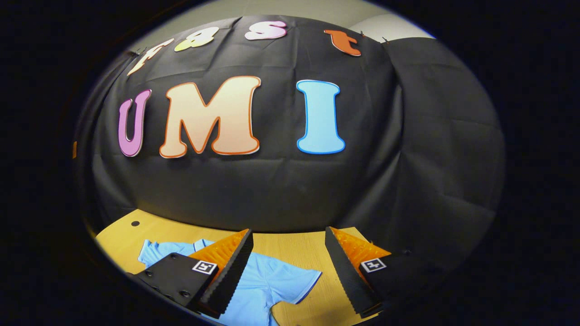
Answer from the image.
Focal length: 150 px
1. how far away is the wooden table located at <290, 246> from the camera in this shot
Reply in plain English.
16.0 inches from the camera.
2. The spot at pixel <297, 74> vs the spot at pixel <194, 132>: is the first one farther from the camera? (Y/N)
Y
3. Is the spot at pixel <275, 130> less than 30 inches away from where the picture was taken? (Y/N)
Y
4. Which one is more in the foreground, the spot at pixel <302, 237> or the spot at pixel <254, 83>? Reply in plain English.
The spot at pixel <254, 83> is closer to the camera.
5. What is the distance between the camera and the spot at pixel <361, 94>? Reply in plain English.
Roughly 18.6 inches.
6. Tell me the distance between the spot at pixel <275, 130> and the wooden table located at <290, 246>. Reply in plain English.
16.6 inches or so.
7. I'm wondering how far the spot at pixel <297, 74> is from the spot at pixel <217, 147>. Reply in plain English.
It comes to 15.2 inches.
8. Distance of the spot at pixel <217, 147> from the lens? Reply in plain English.
Somewhere near 15.0 inches.
